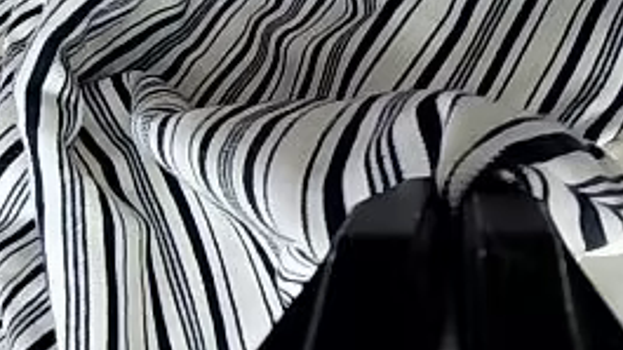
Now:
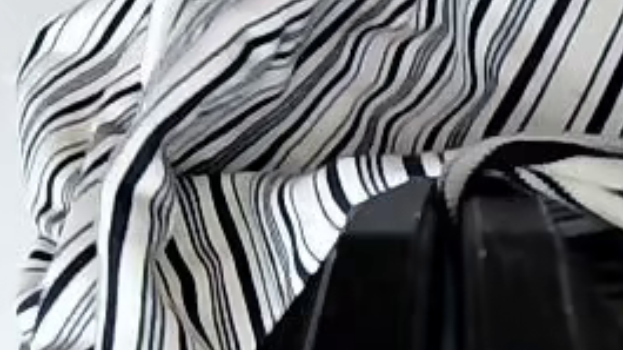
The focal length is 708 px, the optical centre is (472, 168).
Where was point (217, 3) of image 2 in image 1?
out of view
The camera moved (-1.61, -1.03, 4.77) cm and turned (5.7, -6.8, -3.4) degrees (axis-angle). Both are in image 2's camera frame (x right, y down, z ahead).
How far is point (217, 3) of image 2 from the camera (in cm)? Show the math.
Same point in image 1: out of view, so can't triangulate
Depth ≈ 20.6 cm
